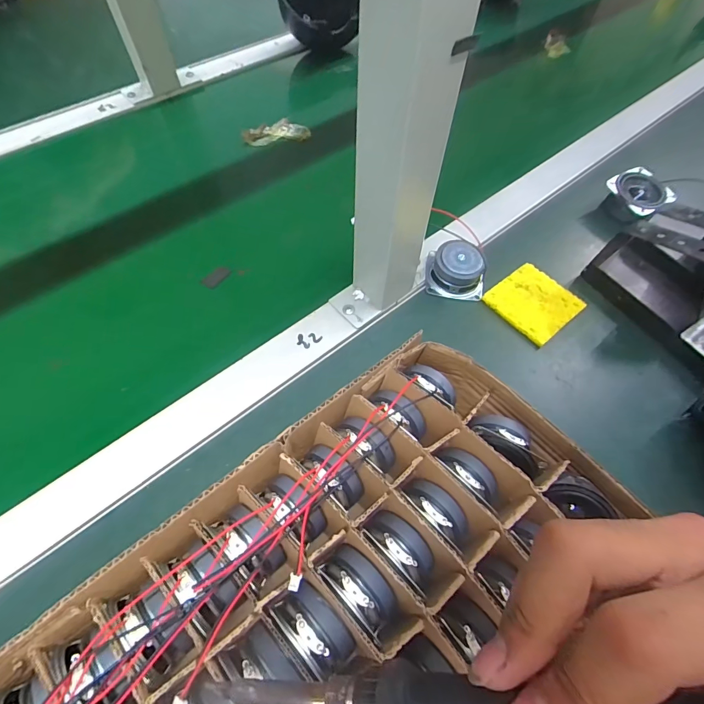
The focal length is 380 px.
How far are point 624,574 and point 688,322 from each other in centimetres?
28.2

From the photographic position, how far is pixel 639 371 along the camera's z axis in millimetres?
316

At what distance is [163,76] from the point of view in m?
0.498

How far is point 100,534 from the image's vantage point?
252 mm

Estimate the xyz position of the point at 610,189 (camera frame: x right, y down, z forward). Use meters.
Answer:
(0.266, -0.168, 0.396)

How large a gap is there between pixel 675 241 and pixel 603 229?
0.116 metres

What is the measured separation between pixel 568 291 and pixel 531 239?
0.074 metres

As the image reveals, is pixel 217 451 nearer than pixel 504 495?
No

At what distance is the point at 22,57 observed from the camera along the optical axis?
559 millimetres

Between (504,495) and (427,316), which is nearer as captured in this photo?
(504,495)

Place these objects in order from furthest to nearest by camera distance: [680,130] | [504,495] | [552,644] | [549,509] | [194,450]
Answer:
[680,130] → [194,450] → [504,495] → [549,509] → [552,644]

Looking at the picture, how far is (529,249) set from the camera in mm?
383

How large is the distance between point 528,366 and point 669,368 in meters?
0.104

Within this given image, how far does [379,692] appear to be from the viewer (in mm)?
131

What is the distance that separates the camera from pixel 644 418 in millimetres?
302

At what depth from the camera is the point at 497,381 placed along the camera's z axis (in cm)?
25.4

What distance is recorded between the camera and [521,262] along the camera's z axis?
14.44 inches

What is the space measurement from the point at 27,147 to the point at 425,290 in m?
0.496

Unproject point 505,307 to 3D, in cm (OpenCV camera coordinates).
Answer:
(13.5, -3.9, 33.8)

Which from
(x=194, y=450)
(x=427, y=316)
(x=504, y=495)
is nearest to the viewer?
(x=504, y=495)

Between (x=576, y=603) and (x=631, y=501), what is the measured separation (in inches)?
5.46

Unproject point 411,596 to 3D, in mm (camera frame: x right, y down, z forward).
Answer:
(30, 123, 193)

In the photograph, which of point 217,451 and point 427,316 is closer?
point 217,451
